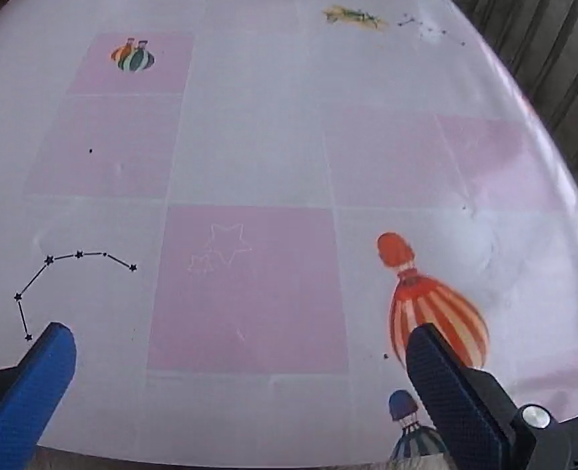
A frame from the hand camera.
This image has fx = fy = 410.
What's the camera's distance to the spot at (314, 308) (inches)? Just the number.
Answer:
8.2
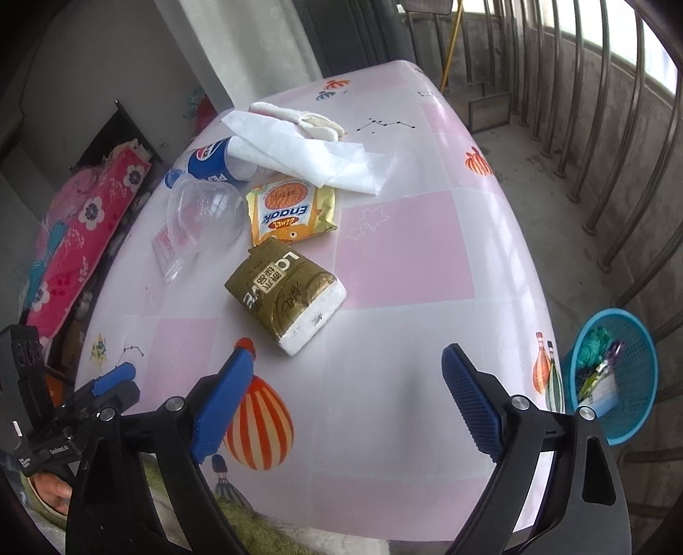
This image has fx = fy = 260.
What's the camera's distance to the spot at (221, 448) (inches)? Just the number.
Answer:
5.7
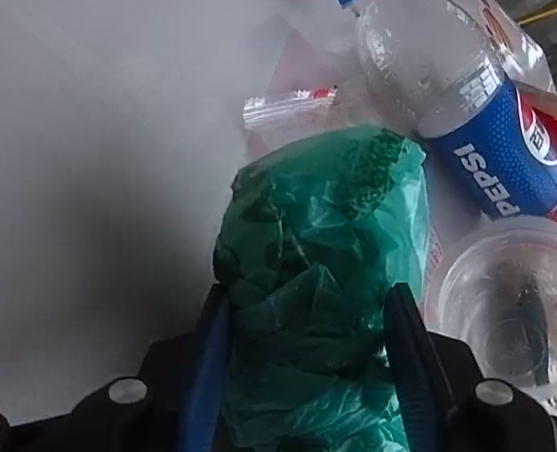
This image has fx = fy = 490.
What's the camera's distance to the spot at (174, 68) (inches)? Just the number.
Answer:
6.7
